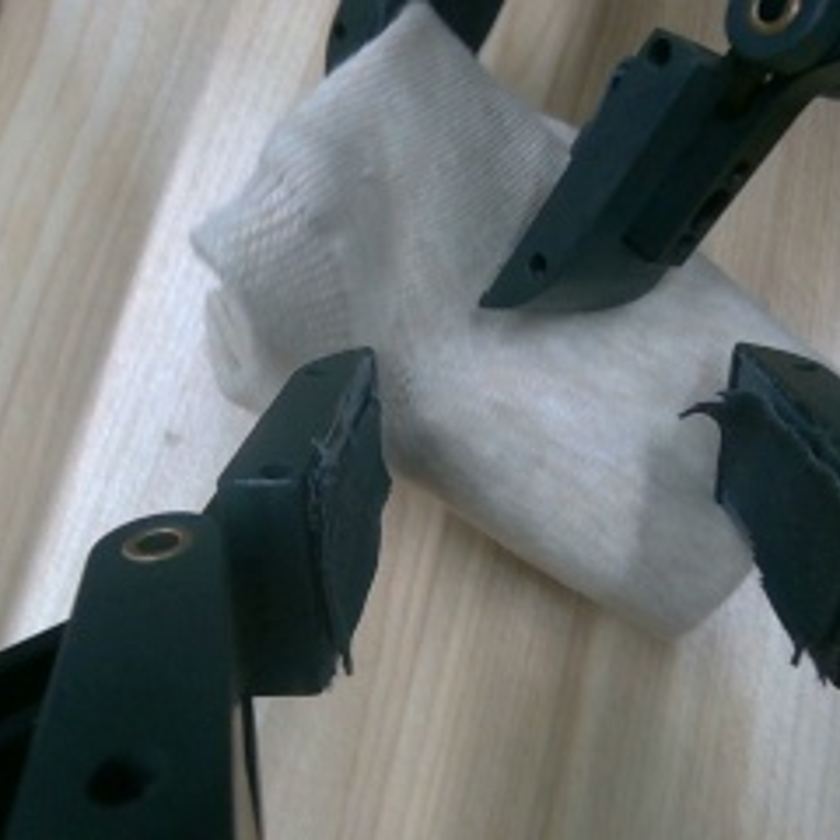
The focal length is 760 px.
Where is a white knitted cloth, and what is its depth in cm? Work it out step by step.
Pixel: (358, 243)
Edge pixels: (267, 146), (743, 574)
Size in the image = √((743 - 267)² + (574 - 146)²) = 640 px
Actual size ≈ 8.0 cm
Distance from the camera = focal length × actual size / size in the image = 760 × 8.0 / 640 = 9.5 cm
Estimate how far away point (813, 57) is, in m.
0.081
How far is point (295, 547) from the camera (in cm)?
7.0
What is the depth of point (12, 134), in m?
0.146
